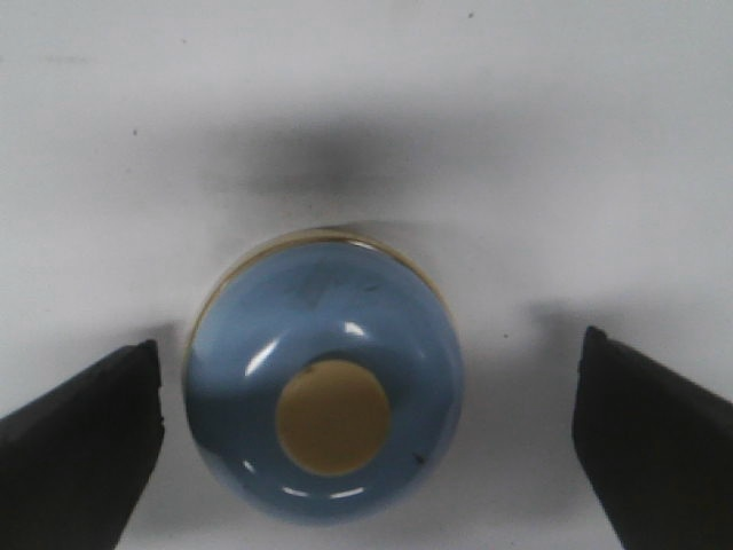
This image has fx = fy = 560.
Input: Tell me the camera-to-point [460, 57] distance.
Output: 14.5 centimeters
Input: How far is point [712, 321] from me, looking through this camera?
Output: 15.5 centimeters
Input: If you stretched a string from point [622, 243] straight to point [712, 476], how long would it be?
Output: 8.9 centimeters
